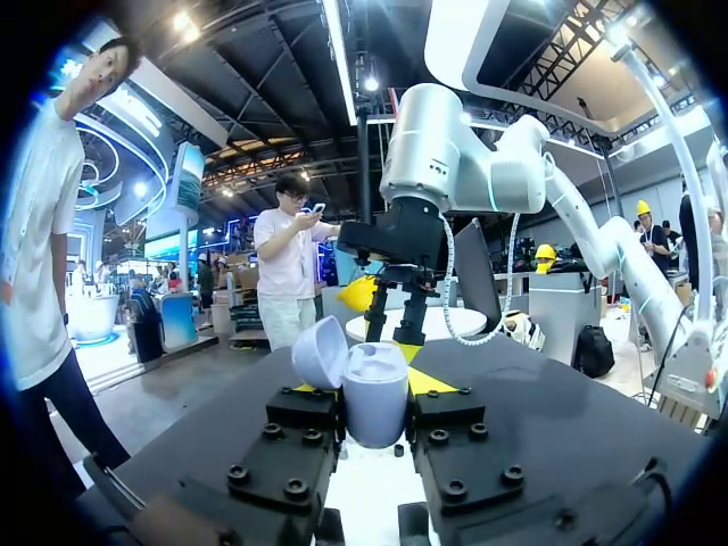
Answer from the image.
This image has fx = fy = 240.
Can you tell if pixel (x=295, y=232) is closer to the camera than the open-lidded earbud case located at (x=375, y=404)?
nope

